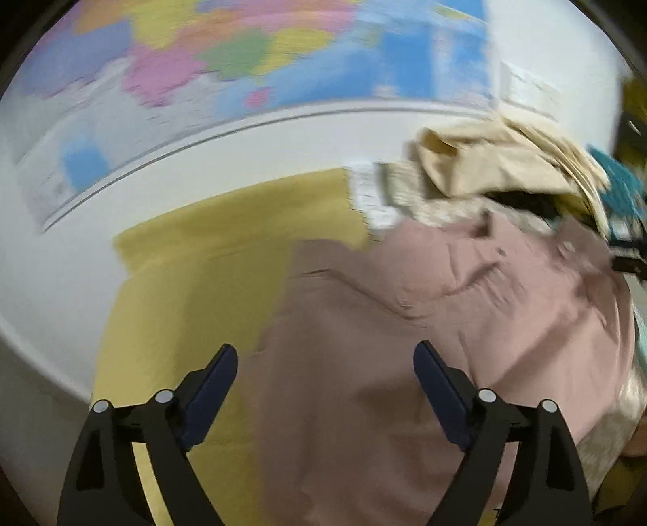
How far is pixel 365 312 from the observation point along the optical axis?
9.03 inches

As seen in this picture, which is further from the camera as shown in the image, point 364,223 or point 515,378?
point 364,223

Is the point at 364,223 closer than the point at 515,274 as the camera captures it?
No

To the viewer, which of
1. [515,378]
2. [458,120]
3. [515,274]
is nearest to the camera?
[515,378]

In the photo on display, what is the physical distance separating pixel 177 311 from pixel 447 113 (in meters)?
0.500

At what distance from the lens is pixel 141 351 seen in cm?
24.9

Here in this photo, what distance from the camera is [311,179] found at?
0.364 metres

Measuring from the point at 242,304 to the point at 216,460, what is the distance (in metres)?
0.180

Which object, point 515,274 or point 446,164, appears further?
point 446,164

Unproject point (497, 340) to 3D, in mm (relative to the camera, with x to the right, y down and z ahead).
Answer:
(174, 62, 203)

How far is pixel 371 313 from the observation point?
22.9 centimetres

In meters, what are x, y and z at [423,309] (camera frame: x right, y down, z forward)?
(0.098, 0.030, 0.235)

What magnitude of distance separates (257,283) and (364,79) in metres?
0.314

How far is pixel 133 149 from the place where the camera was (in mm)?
255

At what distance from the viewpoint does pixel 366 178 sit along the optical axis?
37.3cm

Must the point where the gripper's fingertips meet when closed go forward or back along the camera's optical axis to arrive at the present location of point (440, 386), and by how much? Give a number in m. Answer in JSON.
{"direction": "back", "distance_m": 0.045}

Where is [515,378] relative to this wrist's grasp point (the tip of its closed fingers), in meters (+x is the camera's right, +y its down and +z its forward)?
(0.179, 0.059, 0.040)

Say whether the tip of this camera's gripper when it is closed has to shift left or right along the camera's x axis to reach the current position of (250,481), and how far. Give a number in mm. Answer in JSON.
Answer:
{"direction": "left", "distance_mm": 60}

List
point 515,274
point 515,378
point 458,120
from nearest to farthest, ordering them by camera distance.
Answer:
point 515,378
point 515,274
point 458,120

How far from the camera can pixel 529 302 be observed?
0.729ft

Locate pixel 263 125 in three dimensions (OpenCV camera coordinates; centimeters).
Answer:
(-8.5, -21.2, 29.2)

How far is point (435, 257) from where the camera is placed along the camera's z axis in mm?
282

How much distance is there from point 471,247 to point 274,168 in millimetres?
301

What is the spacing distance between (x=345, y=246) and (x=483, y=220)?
0.216m

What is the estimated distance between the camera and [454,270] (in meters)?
0.269

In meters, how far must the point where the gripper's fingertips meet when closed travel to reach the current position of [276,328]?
0.095

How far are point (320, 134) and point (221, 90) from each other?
157mm
